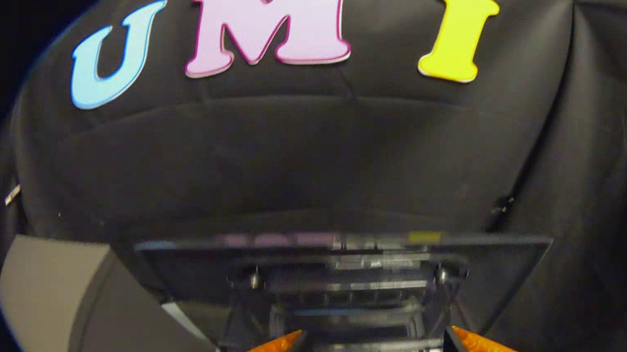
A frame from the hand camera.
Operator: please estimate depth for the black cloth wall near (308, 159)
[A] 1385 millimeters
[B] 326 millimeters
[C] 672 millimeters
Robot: [C]
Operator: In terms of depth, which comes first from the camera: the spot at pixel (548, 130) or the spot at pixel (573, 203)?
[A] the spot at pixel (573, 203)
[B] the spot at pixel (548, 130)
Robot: [A]
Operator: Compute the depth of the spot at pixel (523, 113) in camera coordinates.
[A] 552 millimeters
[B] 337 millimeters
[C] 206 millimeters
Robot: [A]
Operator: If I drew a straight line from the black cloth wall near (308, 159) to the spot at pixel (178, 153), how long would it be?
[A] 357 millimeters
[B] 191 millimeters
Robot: [A]
